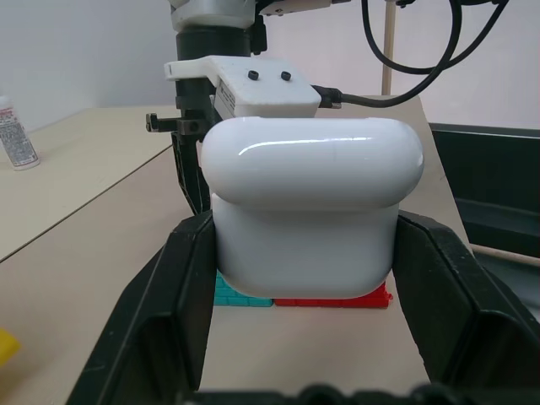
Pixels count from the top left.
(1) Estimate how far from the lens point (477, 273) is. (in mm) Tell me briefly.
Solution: 64 millimetres from the camera.
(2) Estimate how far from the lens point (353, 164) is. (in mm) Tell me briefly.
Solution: 70 millimetres from the camera.
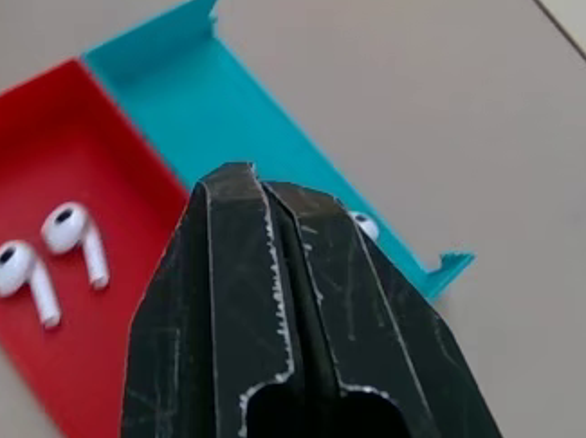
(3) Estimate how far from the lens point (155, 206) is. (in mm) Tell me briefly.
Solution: 257 millimetres from the camera.
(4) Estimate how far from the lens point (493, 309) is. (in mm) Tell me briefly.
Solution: 297 millimetres from the camera.
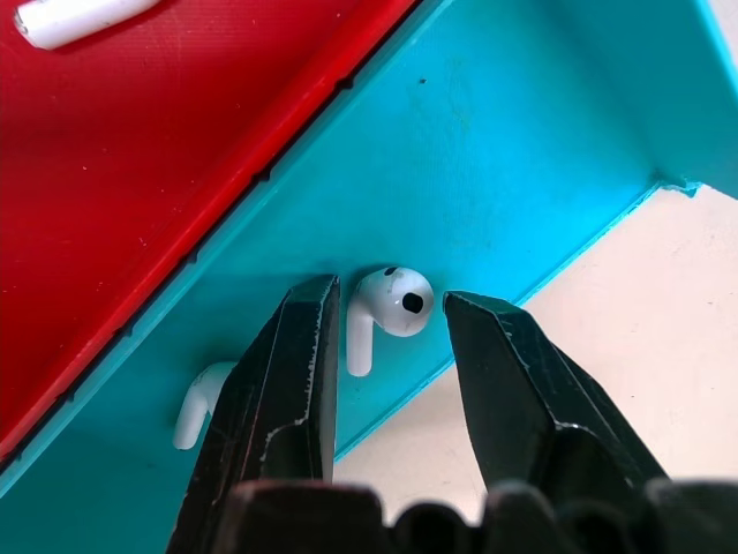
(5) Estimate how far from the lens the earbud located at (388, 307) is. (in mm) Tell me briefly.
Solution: 95 millimetres from the camera.
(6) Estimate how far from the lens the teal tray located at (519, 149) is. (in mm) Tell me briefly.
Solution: 96 millimetres from the camera.
